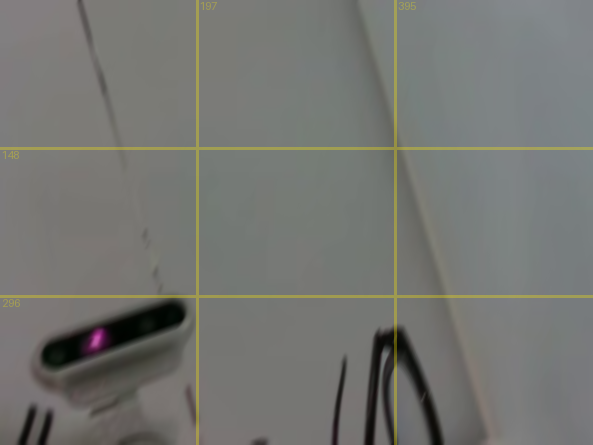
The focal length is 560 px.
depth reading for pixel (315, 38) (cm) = 72.7
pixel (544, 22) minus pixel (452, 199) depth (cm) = -24.1
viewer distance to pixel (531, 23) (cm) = 52.6
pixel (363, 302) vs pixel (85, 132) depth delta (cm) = 10.1
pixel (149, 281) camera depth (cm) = 68.1
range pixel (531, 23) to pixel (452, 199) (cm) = 27.5
